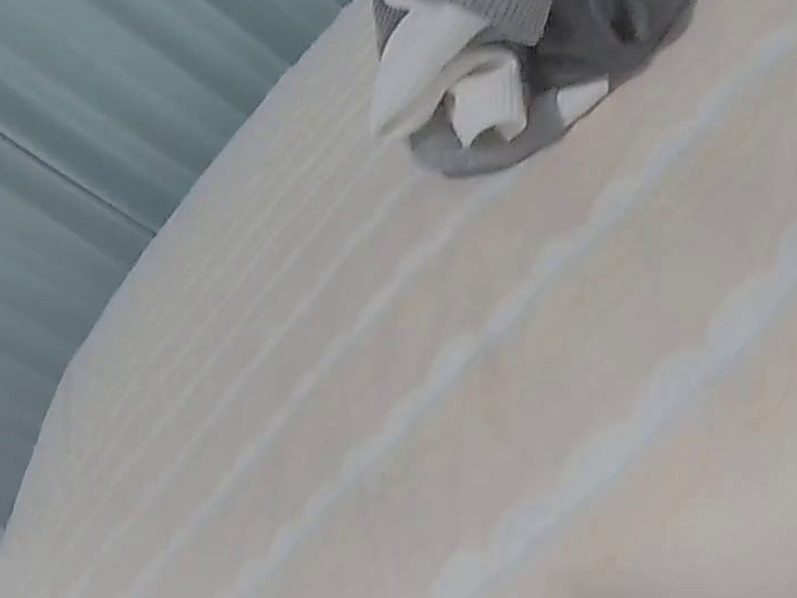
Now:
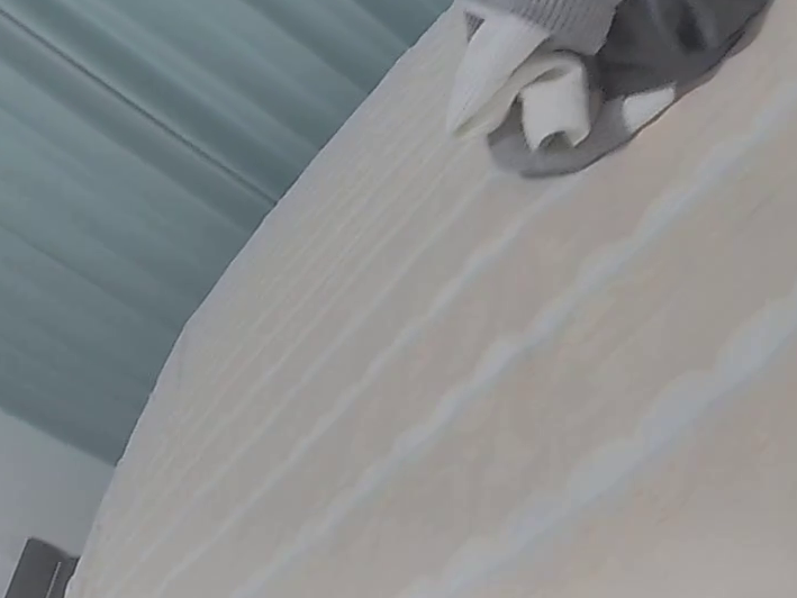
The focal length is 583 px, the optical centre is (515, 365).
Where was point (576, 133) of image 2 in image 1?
[511, 127]
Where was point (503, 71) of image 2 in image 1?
[435, 64]
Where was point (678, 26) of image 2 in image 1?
[613, 17]
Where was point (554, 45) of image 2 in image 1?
[490, 36]
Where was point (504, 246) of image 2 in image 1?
[438, 248]
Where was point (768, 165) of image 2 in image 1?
[722, 147]
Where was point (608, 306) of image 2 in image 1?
[572, 295]
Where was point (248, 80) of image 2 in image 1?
[123, 105]
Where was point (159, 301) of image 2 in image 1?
[36, 346]
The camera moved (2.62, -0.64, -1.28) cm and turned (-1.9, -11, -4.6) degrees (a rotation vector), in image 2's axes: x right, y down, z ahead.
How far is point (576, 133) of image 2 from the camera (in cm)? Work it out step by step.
Match in image 1: (511, 127)
Lens distortion: too large to triangulate
Depth ≈ 24.7 cm
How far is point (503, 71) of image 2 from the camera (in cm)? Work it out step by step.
Match in image 1: (435, 64)
Lens distortion: too large to triangulate
Depth ≈ 24.2 cm
